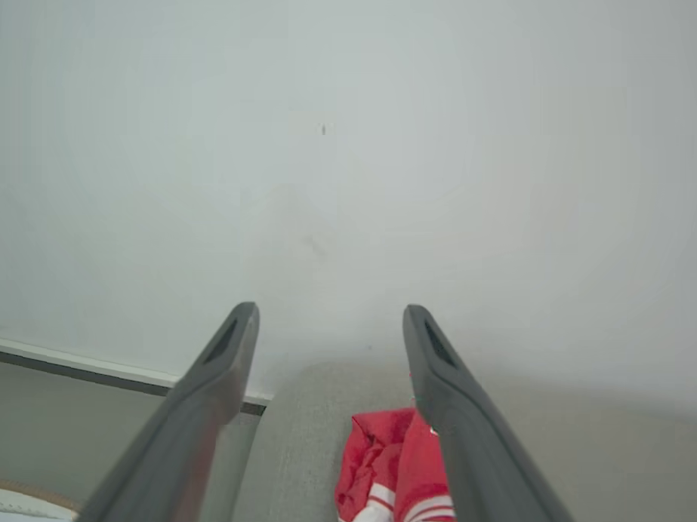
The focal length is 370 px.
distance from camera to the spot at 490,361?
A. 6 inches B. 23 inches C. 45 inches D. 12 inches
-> B
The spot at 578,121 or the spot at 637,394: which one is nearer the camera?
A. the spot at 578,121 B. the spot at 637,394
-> A
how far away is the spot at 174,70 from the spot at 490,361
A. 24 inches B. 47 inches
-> A
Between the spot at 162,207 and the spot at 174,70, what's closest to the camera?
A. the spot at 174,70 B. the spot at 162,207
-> A
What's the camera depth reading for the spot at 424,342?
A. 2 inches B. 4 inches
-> B
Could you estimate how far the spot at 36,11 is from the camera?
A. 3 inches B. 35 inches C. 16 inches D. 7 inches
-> C
